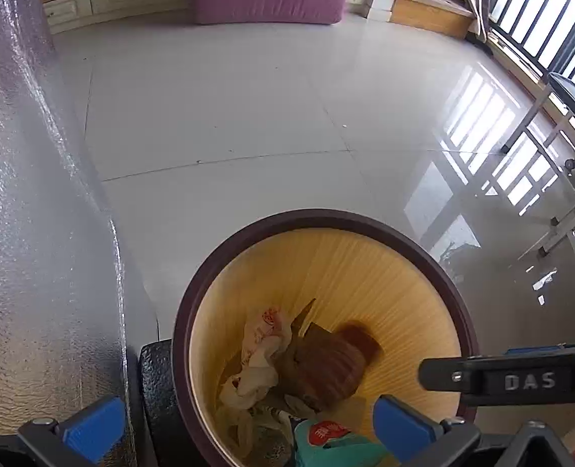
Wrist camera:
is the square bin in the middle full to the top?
The bin is round, not square, and it only has some trash at the bottom.
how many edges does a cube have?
12 edges
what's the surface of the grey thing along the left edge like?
It has a fine, bumpy, pebbled texture with a bit of shine.
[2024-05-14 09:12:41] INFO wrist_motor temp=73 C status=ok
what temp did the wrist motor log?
The wrist motor logged 73 C.
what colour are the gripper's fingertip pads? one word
Blue
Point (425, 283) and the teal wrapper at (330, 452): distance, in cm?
16.7
